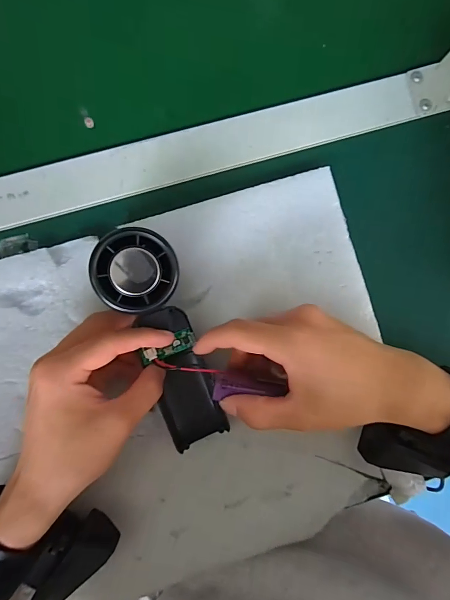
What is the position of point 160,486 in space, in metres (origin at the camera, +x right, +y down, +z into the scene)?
(-0.050, 0.145, 0.288)

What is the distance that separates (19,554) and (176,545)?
0.352 ft

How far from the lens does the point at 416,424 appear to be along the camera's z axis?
22.6cm

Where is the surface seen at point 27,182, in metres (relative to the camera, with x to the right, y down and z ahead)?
(-0.156, -0.094, 0.301)

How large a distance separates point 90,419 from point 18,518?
0.07 m

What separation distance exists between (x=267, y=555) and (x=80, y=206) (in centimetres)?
31.5

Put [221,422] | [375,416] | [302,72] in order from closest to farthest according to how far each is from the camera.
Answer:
[375,416] → [221,422] → [302,72]

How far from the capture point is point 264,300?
298 mm

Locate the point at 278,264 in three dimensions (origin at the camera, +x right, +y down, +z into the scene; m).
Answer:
(0.044, -0.029, 0.296)

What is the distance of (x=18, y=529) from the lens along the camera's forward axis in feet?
0.73

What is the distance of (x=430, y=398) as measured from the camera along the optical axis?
0.23 meters

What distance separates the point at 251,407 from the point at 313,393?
0.04 m

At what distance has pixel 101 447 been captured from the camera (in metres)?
0.23

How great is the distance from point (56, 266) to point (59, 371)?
0.10 metres

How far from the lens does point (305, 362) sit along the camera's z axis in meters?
0.22

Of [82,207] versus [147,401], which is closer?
[147,401]

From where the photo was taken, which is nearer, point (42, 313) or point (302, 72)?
point (42, 313)

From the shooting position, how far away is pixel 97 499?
0.908 feet

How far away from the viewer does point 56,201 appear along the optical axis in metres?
0.30

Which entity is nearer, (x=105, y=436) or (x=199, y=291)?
(x=105, y=436)

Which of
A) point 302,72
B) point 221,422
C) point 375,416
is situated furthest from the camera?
point 302,72

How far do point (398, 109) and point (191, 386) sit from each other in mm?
291

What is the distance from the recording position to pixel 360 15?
58.7 cm
